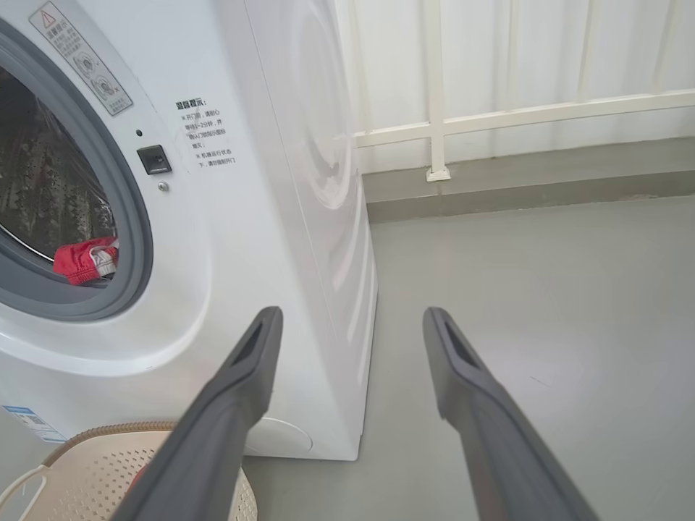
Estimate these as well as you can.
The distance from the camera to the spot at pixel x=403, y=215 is 1.200 m.
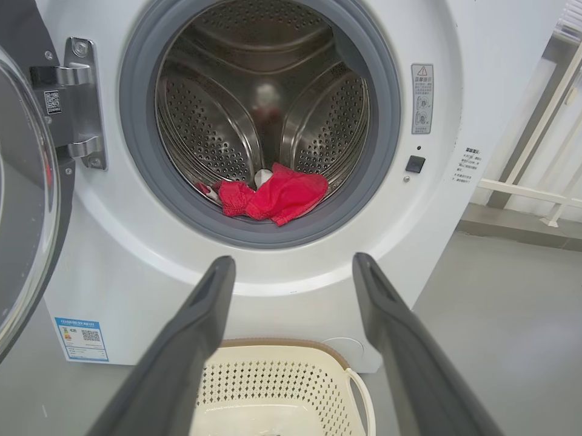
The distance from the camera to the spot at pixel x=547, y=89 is 1.171 m.
